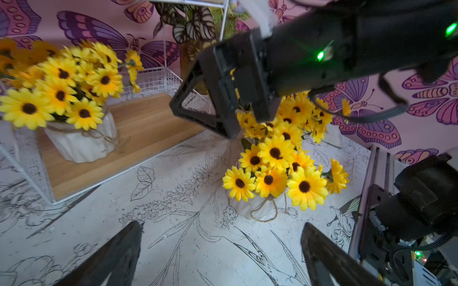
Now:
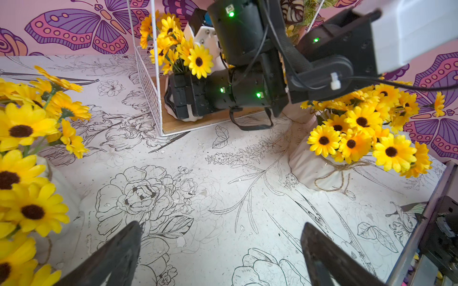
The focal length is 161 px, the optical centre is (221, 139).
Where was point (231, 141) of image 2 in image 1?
[156, 183]
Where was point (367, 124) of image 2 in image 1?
[280, 156]
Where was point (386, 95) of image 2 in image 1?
[298, 111]
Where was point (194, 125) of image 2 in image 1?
[106, 174]
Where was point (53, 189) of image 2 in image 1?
out of view
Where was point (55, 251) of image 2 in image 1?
out of view
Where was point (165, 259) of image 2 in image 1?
out of view
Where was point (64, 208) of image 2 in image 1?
out of view
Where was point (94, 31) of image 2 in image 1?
out of view
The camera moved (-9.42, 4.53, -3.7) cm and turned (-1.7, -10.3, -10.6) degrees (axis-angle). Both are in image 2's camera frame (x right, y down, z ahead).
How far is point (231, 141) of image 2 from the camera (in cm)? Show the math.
Match in image 1: (156, 183)
Lens distortion: small
With the camera's turn undone = (156, 183) rotated by (1.7, 10.3, 10.6) degrees = (182, 166)
Parallax in x = 182 - 231 = -49 px
Pixels from centre = 182 - 221 = -39 px
Depth = (focal length * move right - pixels from centre * move ahead) / parallax = (161 * (-9.42) - (-39) * (-3.7)) / (-49) = (-1516.62 - 144.3) / (-49) = -1660.92 / (-49) = 33.9 cm
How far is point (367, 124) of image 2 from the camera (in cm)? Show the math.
Match in image 1: (280, 156)
Lens distortion: small
With the camera's turn undone = (280, 156) rotated by (1.7, 10.3, 10.6) degrees = (311, 167)
Parallax in x = 311 - 367 = -56 px
Pixels from centre = 311 - 221 = 90 px
Depth = (focal length * move right - pixels from centre * move ahead) / parallax = (161 * (-9.42) - 90 * (-3.7)) / (-56) = (-1516.62 - (-333)) / (-56) = -1183.62 / (-56) = 21.1 cm
